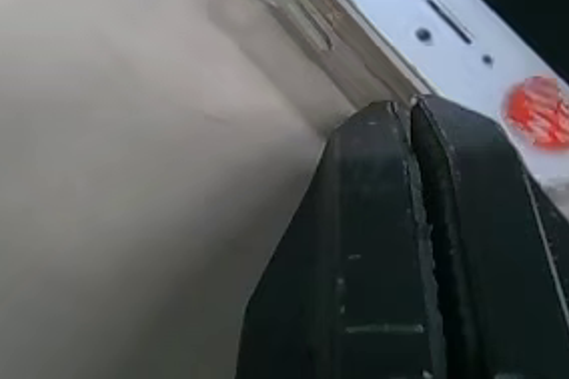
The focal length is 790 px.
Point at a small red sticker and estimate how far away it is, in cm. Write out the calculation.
Location: (547, 113)
Edges: (518, 84), (568, 149)
Size in the image = √((568 − 518)² + (149 − 84)²) = 82 px
Real size ≈ 1.1 cm
Distance from the camera = focal length × real size ÷ size in the image = 790 × 1.1 ÷ 82 = 10.6 cm
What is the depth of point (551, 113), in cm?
10.7
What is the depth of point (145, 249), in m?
0.094
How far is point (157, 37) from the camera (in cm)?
11.0
